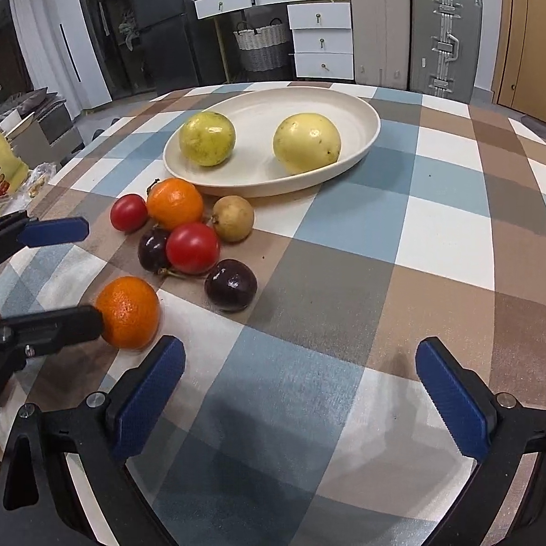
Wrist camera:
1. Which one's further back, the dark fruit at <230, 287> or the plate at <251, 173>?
plate
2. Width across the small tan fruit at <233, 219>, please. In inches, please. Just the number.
1.0
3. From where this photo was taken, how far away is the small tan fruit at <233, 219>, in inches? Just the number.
6.6
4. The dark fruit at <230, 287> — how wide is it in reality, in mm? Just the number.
26
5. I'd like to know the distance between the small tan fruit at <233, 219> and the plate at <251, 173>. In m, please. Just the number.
0.077
